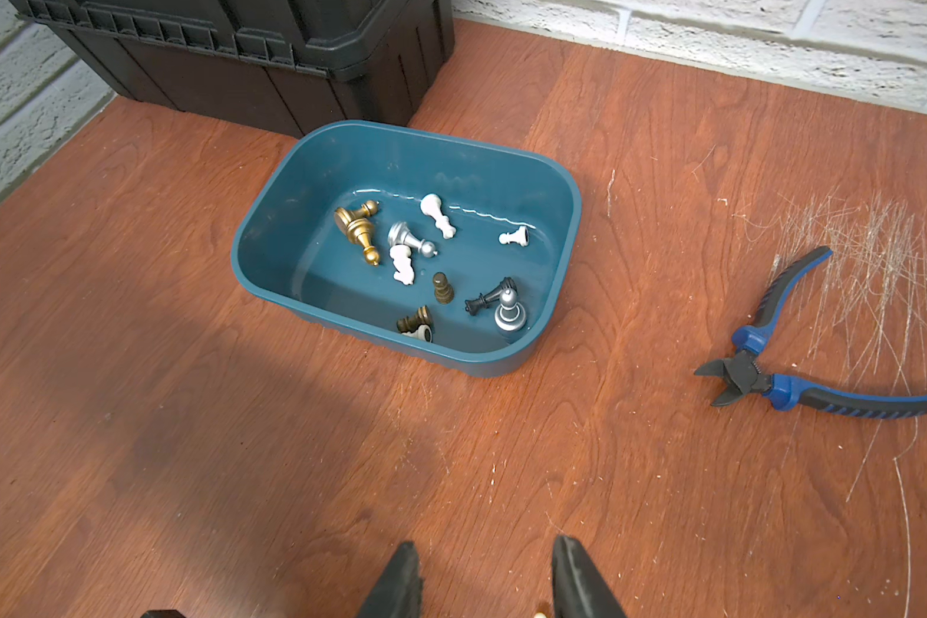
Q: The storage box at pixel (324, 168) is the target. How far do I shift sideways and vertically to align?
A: Left: 15.5 cm and up: 5.6 cm.
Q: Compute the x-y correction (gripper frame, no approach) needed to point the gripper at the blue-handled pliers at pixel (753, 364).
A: Right: 17.6 cm and down: 4.7 cm.
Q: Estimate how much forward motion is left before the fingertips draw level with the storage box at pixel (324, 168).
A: 32.0 cm.
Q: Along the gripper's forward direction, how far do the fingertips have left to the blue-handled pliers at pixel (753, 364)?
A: 17.4 cm.
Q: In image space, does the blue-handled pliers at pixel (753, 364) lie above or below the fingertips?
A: Above.
